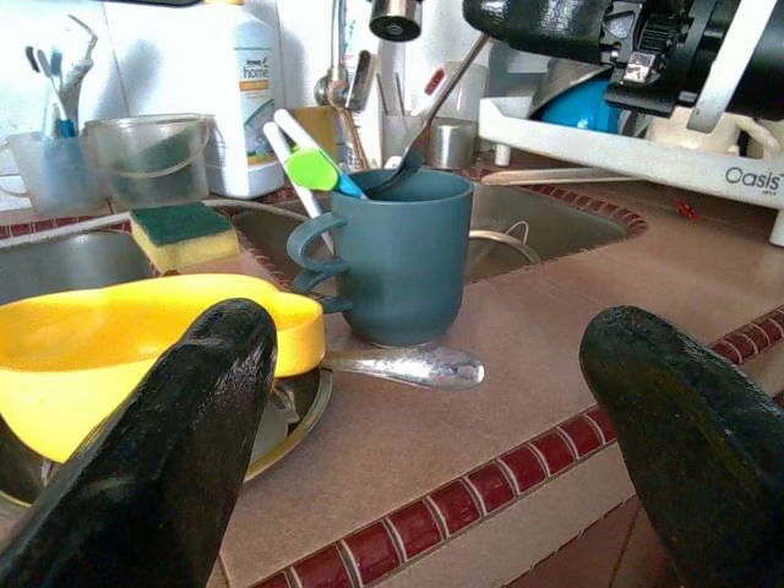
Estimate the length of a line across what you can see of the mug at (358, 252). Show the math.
True size: about 10.1 cm
Edges: (287, 245), (464, 264)
Size in the image = sqrt((464 - 287)^2 + (264 - 245)^2) = 178 px
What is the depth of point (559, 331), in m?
0.318
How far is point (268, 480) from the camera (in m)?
0.206
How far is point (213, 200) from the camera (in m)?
0.537
